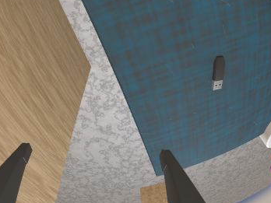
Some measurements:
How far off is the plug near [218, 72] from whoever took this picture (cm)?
16.6cm.
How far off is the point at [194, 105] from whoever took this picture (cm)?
19.6cm.
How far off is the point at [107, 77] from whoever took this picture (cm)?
93.3cm.
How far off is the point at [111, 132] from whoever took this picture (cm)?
118.5cm.
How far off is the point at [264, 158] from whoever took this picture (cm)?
194.3cm.
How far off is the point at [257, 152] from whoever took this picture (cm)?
174.1cm.
